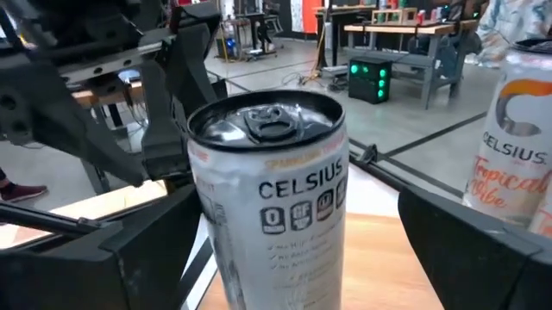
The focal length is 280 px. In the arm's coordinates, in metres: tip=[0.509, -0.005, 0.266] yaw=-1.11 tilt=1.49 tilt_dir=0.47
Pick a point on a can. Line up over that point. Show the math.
Can: pixel (269, 194)
Going straight down, the gripper lands at: (301, 201)
Error right in the image ≈ -0.009 m
Error up in the image ≈ -0.026 m (measured parallel to the ground, though from here the point appears above the landing spot)
Image right, in the arm's axes = (cos(yaw), sin(yaw)) = (cos(-1.11), sin(-1.11)) = (0.445, -0.896)
Image up, in the arm's axes = (-sin(yaw), cos(yaw)) = (0.896, 0.445)
Move = error right × image right + error up × image up = -0.009 × (0.445, -0.896) + (-0.026) × (0.896, 0.445) = (-0.027, -0.004) m
Goal = tip + move = (0.509, -0.005) + (-0.027, -0.004) = (0.482, -0.009) m
Distance to move = √((-0.027)² + (-0.004)²) = 0.027 m
Lined up before moving (within 0.02 m)? 0.027 ≥ 0.02, so no
